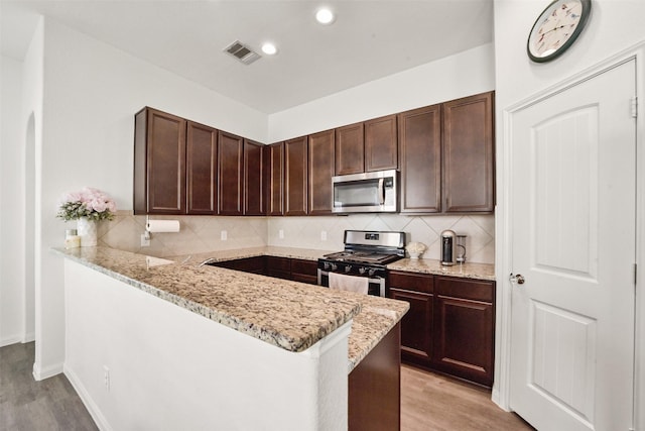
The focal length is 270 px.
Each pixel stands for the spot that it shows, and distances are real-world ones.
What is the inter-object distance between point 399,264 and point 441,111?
1451 millimetres

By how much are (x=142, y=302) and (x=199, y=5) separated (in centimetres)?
217

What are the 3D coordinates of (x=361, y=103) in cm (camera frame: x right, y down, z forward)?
(47, -137, 327)

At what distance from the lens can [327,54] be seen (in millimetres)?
2625

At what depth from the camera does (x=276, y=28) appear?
228 centimetres

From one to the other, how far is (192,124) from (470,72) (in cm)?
284

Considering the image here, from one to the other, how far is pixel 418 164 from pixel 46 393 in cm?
350

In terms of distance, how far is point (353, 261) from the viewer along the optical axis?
2.59 m

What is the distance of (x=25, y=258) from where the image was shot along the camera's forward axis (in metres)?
2.71

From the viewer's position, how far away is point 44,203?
2133mm

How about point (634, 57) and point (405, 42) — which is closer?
point (634, 57)

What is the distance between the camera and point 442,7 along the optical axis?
2.05 m

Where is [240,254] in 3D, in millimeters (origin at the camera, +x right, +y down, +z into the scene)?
(-966, 462, 3139)

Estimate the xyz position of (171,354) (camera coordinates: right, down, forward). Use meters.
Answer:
(-0.54, 0.50, 0.96)

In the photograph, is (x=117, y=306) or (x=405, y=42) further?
(x=405, y=42)

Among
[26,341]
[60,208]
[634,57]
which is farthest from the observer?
[26,341]

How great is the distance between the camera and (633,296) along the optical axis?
1207 millimetres

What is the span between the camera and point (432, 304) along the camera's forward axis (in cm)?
219

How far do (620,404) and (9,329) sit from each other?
480 cm

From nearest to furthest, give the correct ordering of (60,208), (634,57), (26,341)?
(634,57)
(60,208)
(26,341)

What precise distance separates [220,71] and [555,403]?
3.91m

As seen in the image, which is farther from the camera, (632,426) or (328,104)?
(328,104)

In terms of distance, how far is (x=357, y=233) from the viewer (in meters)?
3.19
